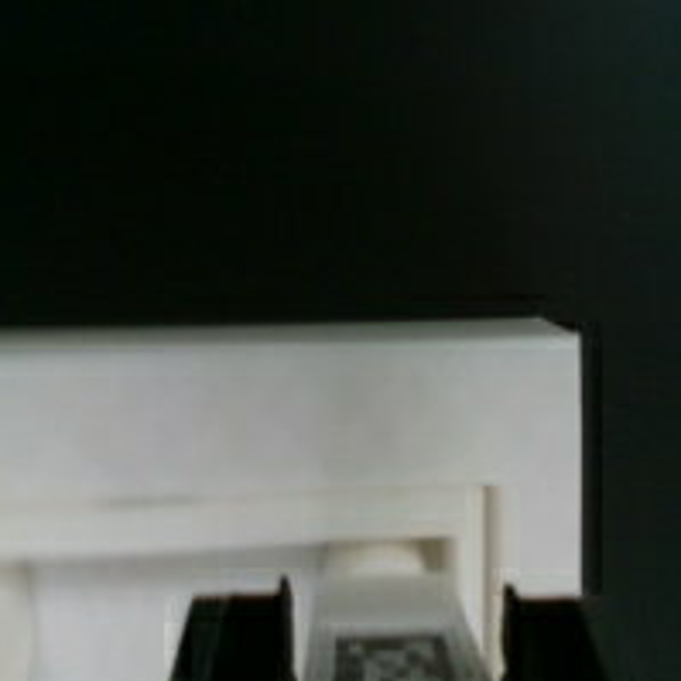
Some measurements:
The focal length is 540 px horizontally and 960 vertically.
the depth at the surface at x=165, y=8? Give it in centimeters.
I'd estimate 14.8 cm.
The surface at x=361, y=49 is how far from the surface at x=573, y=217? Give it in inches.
My estimate is 2.6 in.
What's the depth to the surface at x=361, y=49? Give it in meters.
It's about 0.149 m away.
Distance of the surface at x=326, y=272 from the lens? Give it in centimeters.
15.2 cm, roughly.
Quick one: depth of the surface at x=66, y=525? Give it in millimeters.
Close to 128 mm.
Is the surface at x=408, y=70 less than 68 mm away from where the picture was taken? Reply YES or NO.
NO
